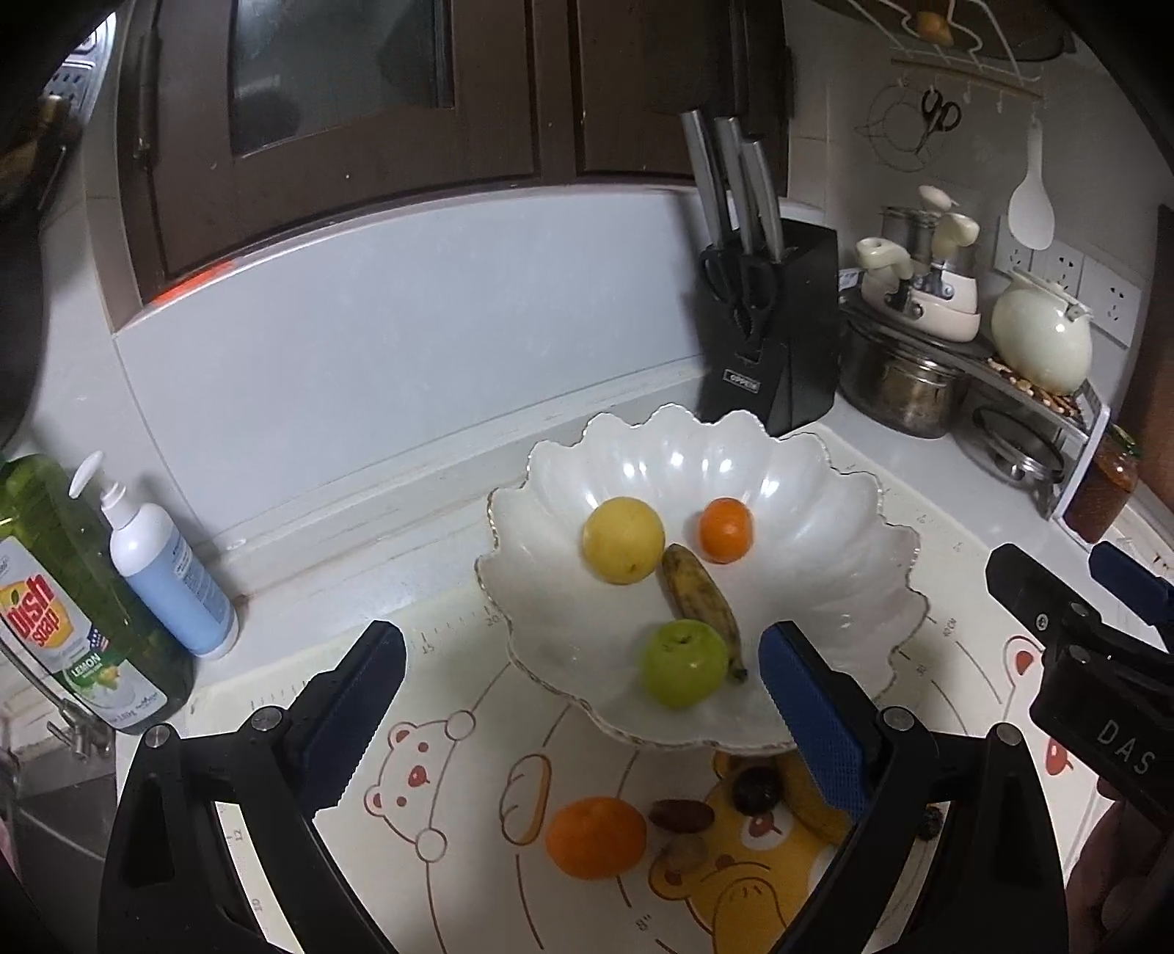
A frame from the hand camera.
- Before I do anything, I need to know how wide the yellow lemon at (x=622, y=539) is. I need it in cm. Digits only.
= 5.5
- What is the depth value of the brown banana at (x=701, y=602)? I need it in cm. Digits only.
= 26.3
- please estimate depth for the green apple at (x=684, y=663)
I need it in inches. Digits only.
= 8.5
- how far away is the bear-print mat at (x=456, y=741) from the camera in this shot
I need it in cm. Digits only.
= 23.1
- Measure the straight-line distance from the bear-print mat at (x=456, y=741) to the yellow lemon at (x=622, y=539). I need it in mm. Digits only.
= 161
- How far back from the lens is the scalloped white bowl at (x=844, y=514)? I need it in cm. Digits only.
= 30.3
